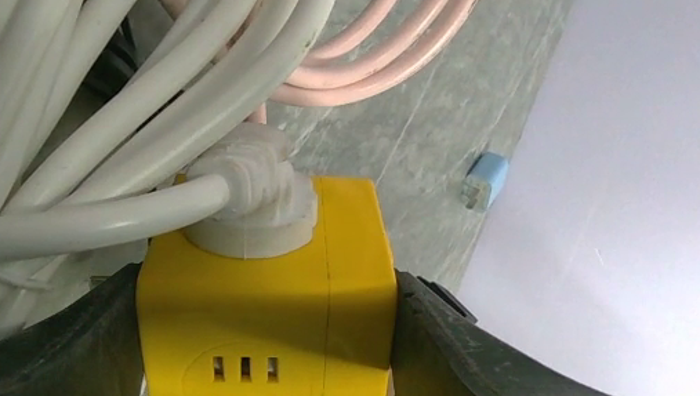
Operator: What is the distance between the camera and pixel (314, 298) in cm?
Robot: 12.7
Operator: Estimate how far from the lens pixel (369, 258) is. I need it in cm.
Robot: 13.5
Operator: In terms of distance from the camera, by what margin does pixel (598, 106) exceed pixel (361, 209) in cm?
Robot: 61.2
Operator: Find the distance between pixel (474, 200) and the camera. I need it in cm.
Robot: 58.5
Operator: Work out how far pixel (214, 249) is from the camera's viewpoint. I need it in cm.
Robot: 12.8
